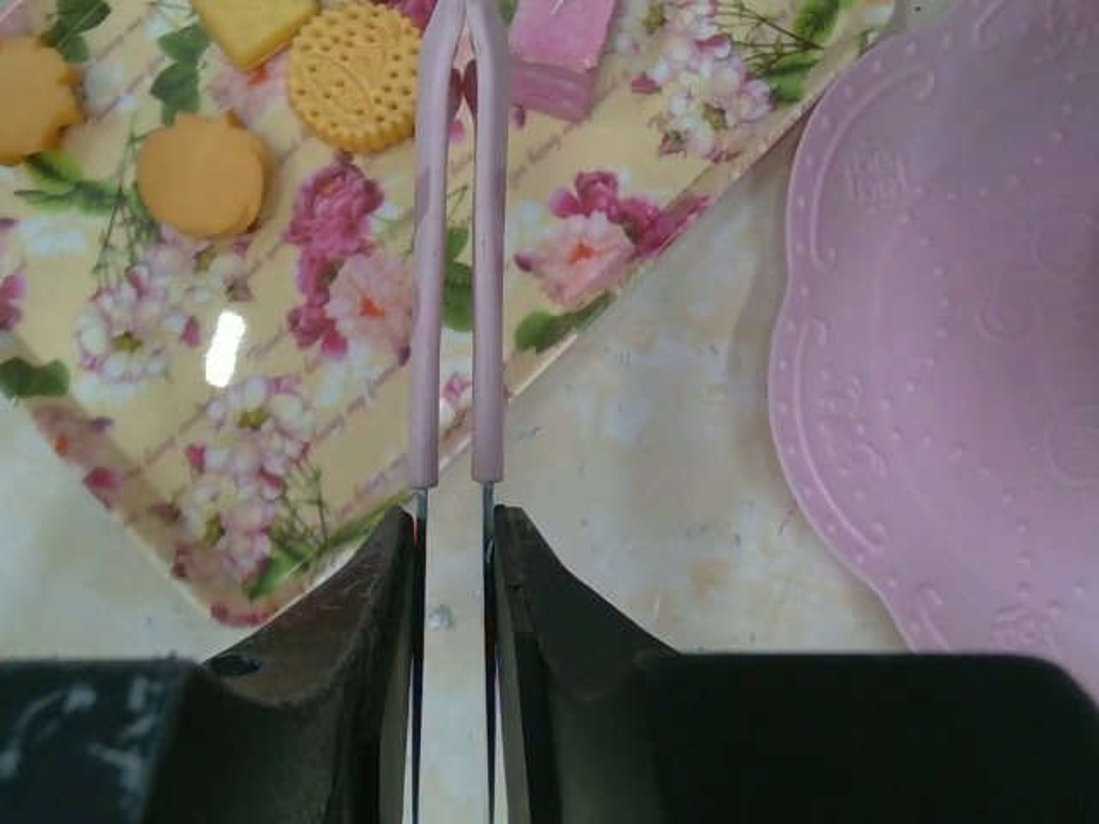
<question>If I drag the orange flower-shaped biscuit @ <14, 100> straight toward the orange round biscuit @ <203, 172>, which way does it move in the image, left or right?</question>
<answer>right</answer>
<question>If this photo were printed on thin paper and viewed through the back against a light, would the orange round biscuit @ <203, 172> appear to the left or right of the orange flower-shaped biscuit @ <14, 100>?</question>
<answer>left</answer>
